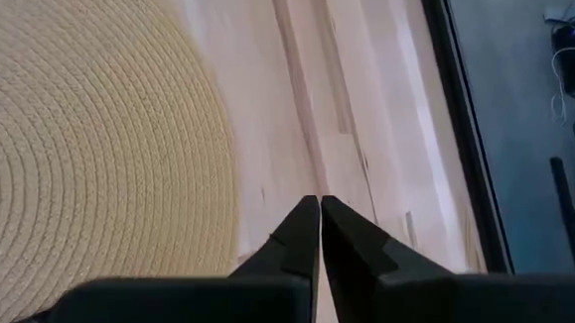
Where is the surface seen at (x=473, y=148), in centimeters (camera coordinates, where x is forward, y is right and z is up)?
(34.4, 19.9, 1.4)

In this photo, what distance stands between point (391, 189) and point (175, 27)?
0.721 ft

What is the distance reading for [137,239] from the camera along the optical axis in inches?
7.32

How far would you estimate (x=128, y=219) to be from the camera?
184 mm

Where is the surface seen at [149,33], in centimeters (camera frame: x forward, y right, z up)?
(19.8, -8.5, 8.0)

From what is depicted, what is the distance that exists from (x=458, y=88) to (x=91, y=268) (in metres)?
0.366

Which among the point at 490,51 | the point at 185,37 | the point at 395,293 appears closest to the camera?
the point at 395,293

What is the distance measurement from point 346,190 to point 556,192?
2.446 m

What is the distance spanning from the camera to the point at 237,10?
0.782 ft

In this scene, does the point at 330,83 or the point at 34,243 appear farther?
the point at 330,83

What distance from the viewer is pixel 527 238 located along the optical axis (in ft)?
6.023

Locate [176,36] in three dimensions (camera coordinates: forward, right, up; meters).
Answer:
(0.206, -0.071, 0.081)

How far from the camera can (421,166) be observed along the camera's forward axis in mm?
318

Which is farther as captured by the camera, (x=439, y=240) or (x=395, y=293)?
(x=439, y=240)

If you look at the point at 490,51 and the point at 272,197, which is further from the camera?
the point at 490,51

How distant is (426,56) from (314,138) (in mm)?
181

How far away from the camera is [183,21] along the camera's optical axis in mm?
212

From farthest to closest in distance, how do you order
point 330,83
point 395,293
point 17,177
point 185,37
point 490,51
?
point 490,51, point 330,83, point 185,37, point 17,177, point 395,293

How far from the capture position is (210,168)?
210 mm

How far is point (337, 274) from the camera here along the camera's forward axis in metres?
0.083

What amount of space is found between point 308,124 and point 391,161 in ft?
0.312

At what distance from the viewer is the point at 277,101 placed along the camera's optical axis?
0.800 ft

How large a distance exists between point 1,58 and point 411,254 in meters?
0.210
